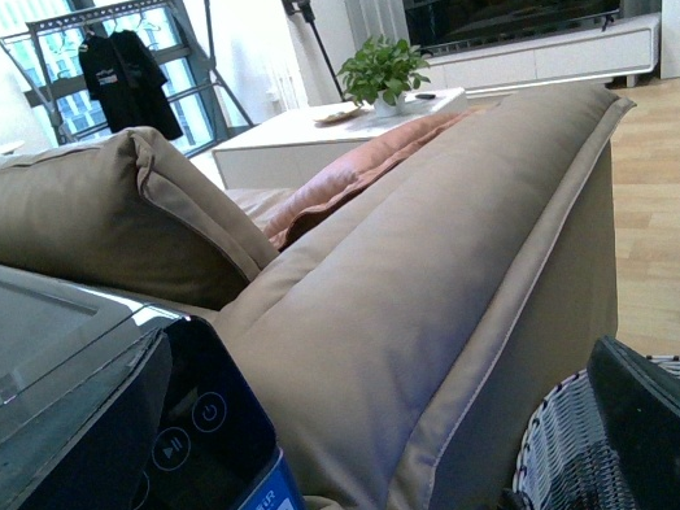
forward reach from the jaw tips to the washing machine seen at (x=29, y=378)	3.7 in
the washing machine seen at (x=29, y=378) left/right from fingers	left: 5.7 in
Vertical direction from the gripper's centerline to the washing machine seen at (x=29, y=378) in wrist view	down
